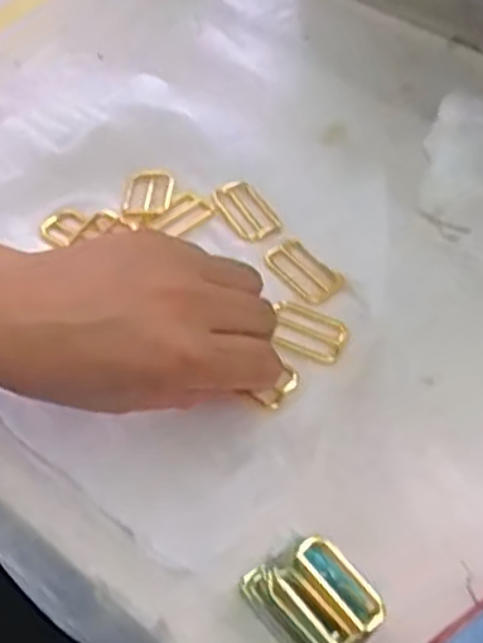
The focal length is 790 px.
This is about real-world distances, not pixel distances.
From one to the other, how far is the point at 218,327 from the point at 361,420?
0.379ft

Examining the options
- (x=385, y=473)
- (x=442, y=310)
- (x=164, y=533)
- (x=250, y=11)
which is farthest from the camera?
(x=250, y=11)

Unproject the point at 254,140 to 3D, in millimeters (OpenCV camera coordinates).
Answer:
(6, -118, 535)

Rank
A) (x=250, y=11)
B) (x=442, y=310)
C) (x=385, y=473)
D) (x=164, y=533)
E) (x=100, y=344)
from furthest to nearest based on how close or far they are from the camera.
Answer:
(x=250, y=11) > (x=442, y=310) > (x=385, y=473) > (x=164, y=533) > (x=100, y=344)

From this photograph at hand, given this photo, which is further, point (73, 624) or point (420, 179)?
point (420, 179)

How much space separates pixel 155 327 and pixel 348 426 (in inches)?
5.55

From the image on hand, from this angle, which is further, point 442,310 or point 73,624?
point 442,310

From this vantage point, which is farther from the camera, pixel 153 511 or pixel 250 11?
pixel 250 11

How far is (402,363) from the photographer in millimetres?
458

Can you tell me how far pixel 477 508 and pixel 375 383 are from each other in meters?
0.082

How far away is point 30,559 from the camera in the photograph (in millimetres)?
372

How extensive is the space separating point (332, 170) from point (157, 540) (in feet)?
0.894

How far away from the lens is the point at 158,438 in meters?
0.396

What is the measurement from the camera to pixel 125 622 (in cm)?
35.9

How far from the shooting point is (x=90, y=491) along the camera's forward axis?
38.3 centimetres

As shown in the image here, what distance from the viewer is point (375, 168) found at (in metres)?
0.533

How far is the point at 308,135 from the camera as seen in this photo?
544 mm

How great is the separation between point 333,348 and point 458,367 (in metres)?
0.070

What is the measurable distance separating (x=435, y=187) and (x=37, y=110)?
10.15 inches

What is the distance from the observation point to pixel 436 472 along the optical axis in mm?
426

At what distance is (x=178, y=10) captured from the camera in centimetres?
63.4

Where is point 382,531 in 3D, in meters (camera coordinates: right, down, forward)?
(0.068, 0.105, 0.403)

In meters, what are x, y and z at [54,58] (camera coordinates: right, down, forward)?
(-0.138, -0.192, 0.577)
